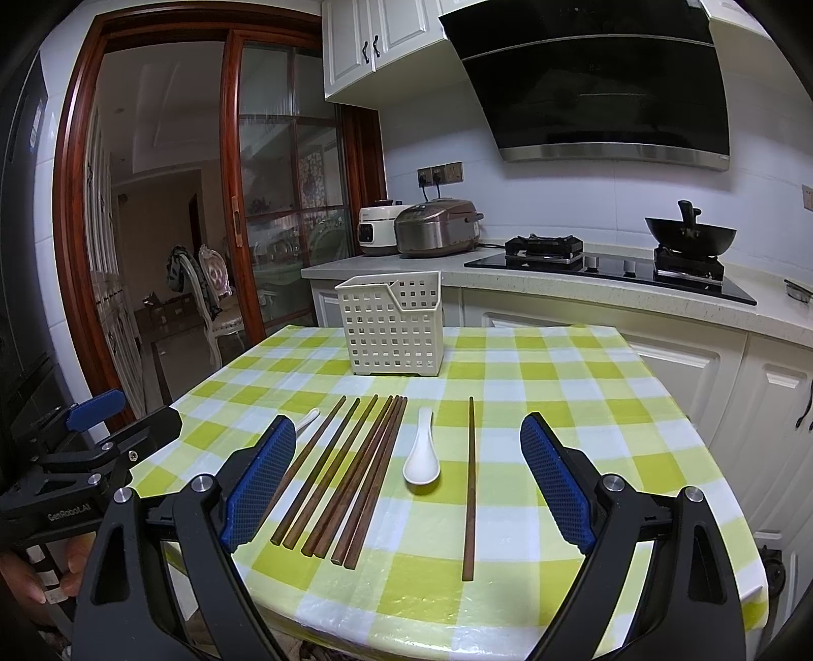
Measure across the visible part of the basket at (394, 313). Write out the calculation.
Actual span ≈ 16.2 cm
Opposite edges: (387, 274), (392, 373)
Span in the image = √((392 - 387)² + (373 - 274)²) = 99 px
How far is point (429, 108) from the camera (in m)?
1.229
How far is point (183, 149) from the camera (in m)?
3.098
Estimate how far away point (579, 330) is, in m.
0.580
